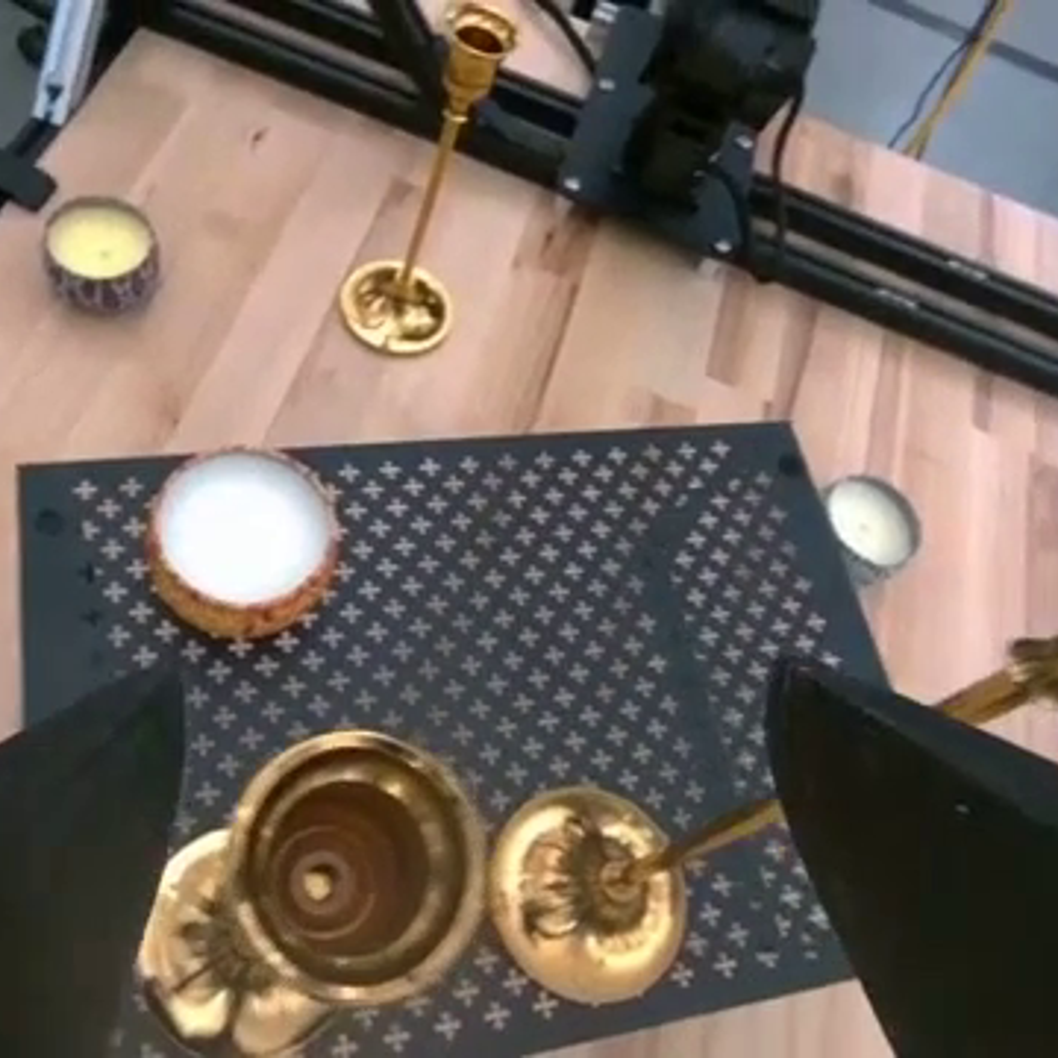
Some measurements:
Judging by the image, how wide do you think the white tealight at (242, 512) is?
54 mm or so.
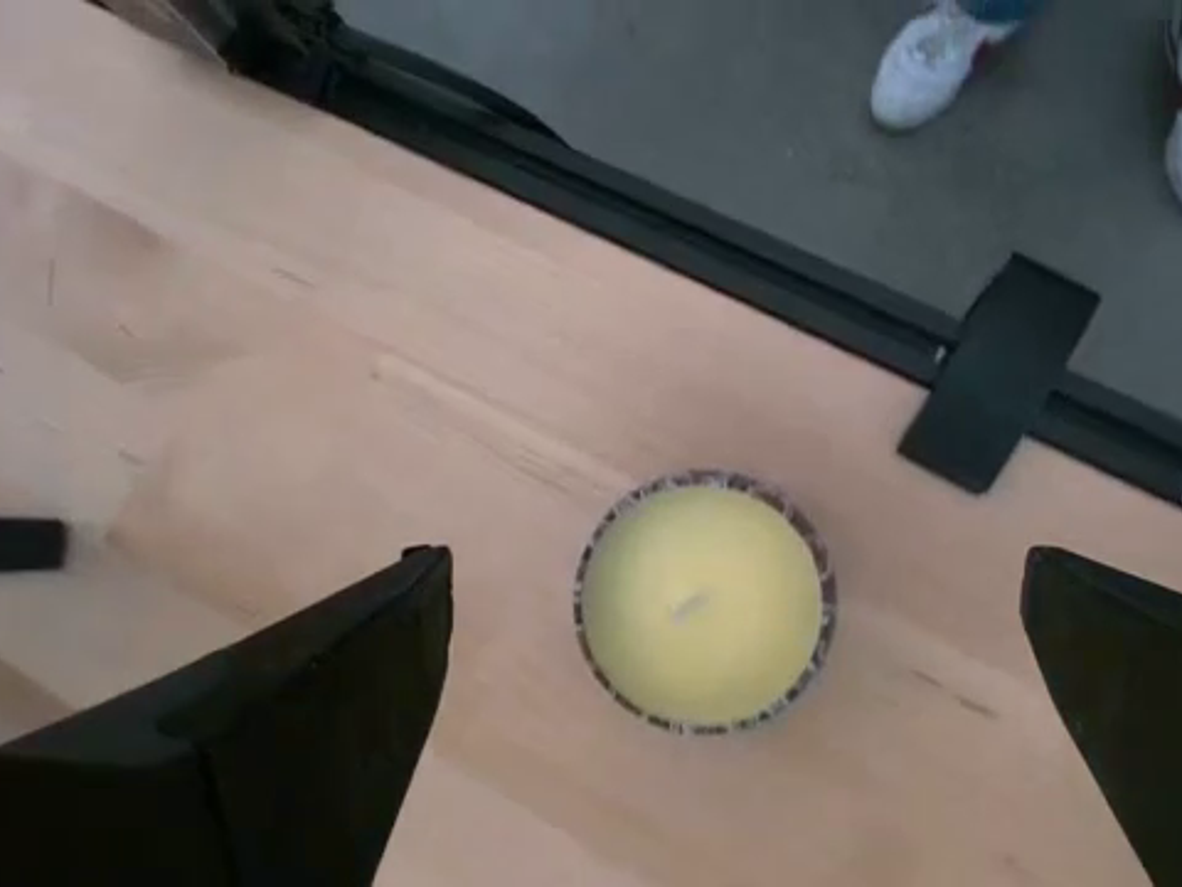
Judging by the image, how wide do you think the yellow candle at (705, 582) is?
59 mm or so.
